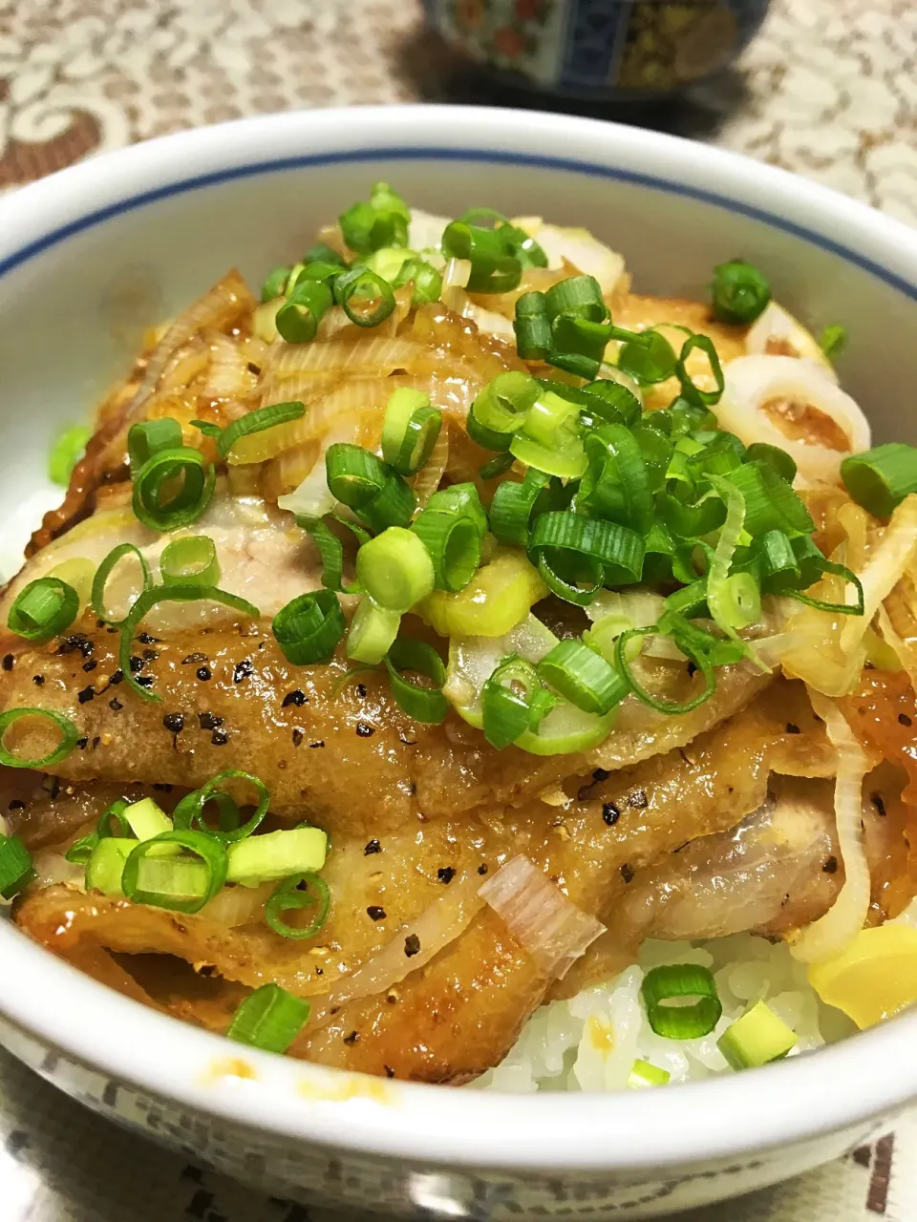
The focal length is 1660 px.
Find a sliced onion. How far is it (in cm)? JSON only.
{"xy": [848, 845], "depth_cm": 19.9}
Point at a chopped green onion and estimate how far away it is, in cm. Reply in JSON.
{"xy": [169, 597], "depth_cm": 19.6}
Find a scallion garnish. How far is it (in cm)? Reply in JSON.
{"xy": [672, 998], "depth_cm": 20.3}
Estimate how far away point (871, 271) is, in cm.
25.0
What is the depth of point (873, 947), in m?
0.195
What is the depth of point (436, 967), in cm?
18.6
